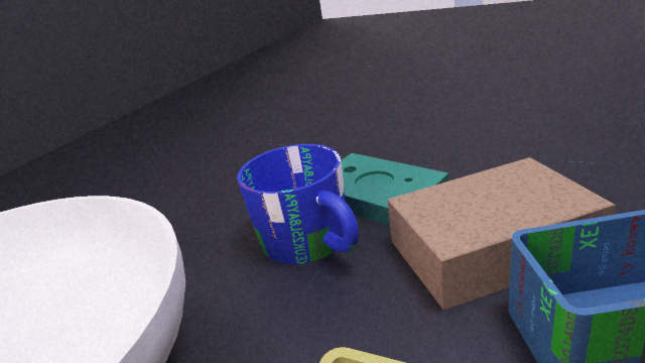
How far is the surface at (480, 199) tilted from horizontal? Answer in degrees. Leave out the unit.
0
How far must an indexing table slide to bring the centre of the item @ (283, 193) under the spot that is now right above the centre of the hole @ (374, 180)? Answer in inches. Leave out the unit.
3.0
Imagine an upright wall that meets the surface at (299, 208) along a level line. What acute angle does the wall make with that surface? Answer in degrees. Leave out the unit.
2
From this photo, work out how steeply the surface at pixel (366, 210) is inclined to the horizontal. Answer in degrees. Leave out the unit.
90
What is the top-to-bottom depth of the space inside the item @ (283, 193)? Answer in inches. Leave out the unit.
2.3
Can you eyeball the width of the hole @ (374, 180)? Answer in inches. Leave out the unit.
1.3
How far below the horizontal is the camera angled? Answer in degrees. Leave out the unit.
28
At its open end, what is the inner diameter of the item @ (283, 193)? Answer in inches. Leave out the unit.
2.8
